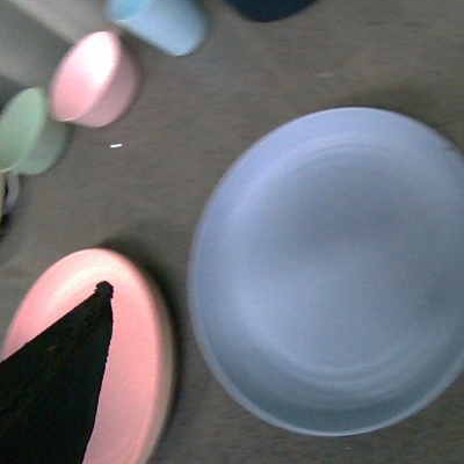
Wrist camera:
EE-frame delta to the pink plate at (127, 346) (centimetres): left: 13 / down: 25 / forward: 21
L/R of the light blue plate at (342, 266) w.r.t. gripper: right
fingers to the light blue plate at (342, 266) forward along the approach axis (centimetres): 18
